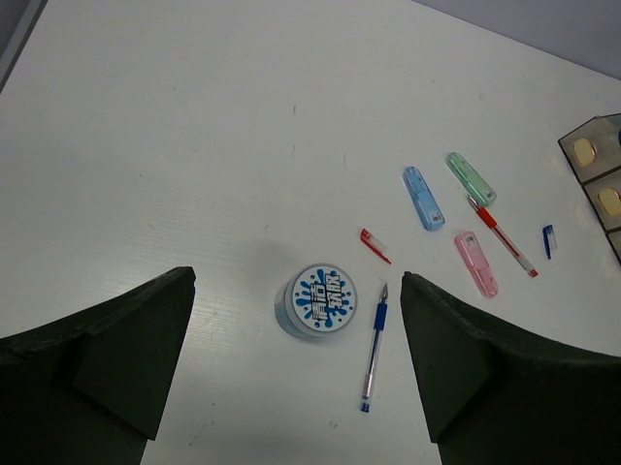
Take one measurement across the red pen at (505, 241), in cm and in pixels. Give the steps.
Physical span ≈ 13.6 cm
Opposite edges: (468, 195), (534, 276)
Span in pixels = sqrt((534 - 468)^2 + (276 - 195)^2) = 104 px
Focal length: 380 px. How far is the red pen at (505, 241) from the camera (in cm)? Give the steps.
Distance from the camera = focal length * physical span / span in pixels = 380 * 13.6 / 104 = 49.7 cm
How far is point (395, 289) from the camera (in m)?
0.435
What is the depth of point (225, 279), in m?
0.386
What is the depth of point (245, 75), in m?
0.464
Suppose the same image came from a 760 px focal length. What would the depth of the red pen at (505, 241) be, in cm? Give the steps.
Distance from the camera = focal length * physical span / span in pixels = 760 * 13.6 / 104 = 99.4 cm
